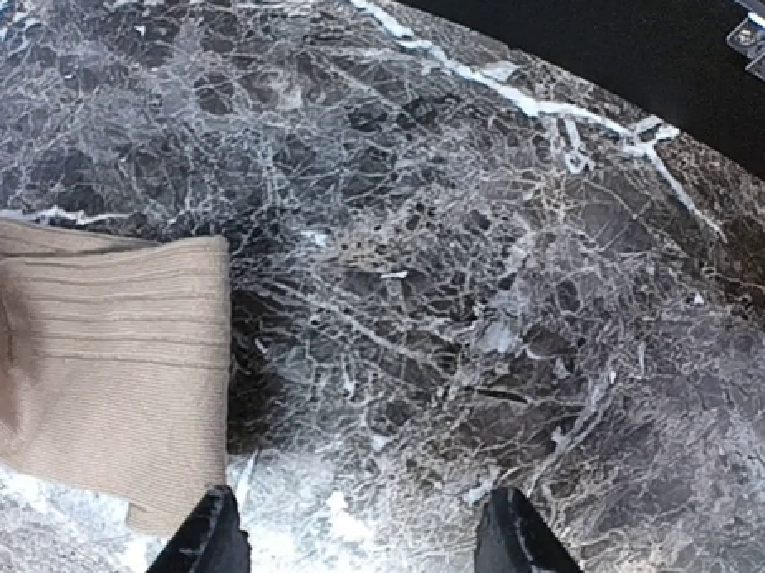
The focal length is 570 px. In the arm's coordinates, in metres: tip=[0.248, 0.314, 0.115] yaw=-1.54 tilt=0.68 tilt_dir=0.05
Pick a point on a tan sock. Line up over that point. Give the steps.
Tan sock: pixel (103, 348)
Spot straight below the gripper: (371, 437)
Gap right in the picture ≈ -0.081 m
Gap up in the picture ≈ 0.028 m
Picture right, in the arm's axes = (cos(yaw), sin(yaw)) = (cos(-1.54), sin(-1.54)) = (0.031, -1.000)
Picture up, in the arm's axes = (-sin(yaw), cos(yaw)) = (1.000, 0.031)
Move = gap right * picture right + gap up * picture up = -0.081 * (0.031, -1.000) + 0.028 * (1.000, 0.031) = (0.025, 0.082) m
Target = tip + move = (0.248, 0.314) + (0.025, 0.082) = (0.273, 0.396) m
Distance to move = sqrt(0.025^2 + 0.082^2) = 0.086 m
Lined up to begin with (within 0.02 m)? 0.086 >= 0.02, so no
